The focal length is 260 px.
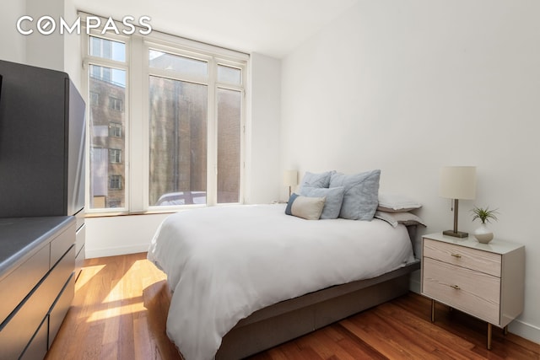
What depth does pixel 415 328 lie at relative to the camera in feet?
5.92

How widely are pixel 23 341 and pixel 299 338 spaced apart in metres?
1.41

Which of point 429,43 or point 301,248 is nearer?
point 301,248

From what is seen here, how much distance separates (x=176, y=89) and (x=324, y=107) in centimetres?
224

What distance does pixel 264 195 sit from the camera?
172 inches

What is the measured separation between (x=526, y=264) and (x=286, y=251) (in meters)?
1.68

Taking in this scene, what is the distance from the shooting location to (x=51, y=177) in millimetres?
1680

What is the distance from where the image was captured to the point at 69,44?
2.83 metres

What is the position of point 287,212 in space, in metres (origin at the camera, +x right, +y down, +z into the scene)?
(0.17, 0.31, 2.51)

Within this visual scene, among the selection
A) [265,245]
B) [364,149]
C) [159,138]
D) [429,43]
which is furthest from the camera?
[159,138]

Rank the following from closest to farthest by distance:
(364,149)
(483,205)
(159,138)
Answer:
(483,205) < (364,149) < (159,138)

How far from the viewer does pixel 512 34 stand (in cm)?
182

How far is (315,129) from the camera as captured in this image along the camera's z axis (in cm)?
367

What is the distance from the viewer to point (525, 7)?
176 centimetres

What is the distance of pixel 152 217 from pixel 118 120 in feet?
4.65

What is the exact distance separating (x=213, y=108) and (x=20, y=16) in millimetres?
2292

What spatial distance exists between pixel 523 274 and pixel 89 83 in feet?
15.8

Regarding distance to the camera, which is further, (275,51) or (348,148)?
(275,51)

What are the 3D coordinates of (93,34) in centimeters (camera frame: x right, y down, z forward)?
(-233, -192, 338)

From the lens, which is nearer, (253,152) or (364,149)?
(364,149)

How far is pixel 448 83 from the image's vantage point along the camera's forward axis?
7.15 ft

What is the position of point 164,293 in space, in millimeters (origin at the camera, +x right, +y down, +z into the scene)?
(-932, 1002, 2256)

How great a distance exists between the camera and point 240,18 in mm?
3297
